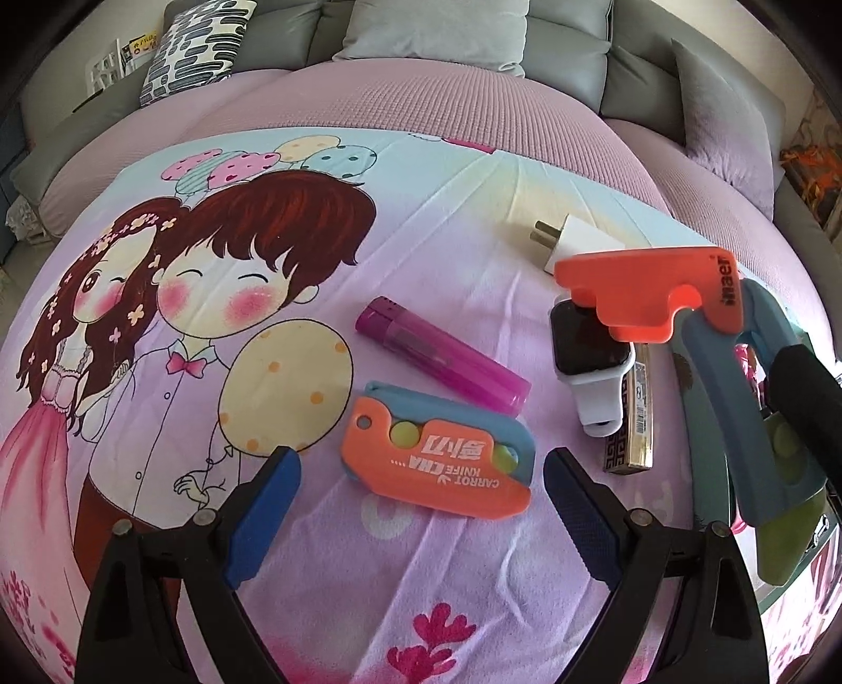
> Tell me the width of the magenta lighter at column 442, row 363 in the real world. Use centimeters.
About 2.0cm.
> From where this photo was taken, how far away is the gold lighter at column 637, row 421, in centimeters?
Around 11.9cm.
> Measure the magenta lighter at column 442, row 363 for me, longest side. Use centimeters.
It's about 8.1cm long.
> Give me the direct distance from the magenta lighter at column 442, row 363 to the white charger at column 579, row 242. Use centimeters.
Close to 10.8cm.
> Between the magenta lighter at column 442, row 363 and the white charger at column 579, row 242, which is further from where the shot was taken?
It would be the white charger.
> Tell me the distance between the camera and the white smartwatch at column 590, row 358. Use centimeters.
I'd estimate 10.4cm.
